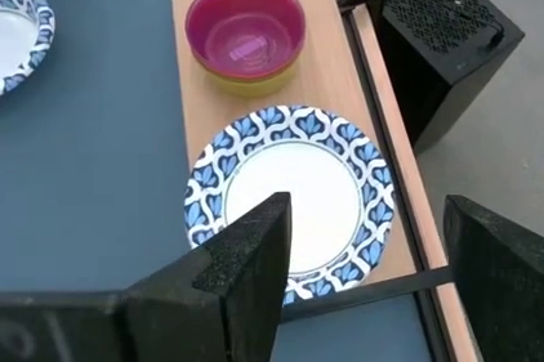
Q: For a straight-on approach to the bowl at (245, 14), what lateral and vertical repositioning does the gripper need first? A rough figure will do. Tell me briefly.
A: Shift 4in left and 1in up.
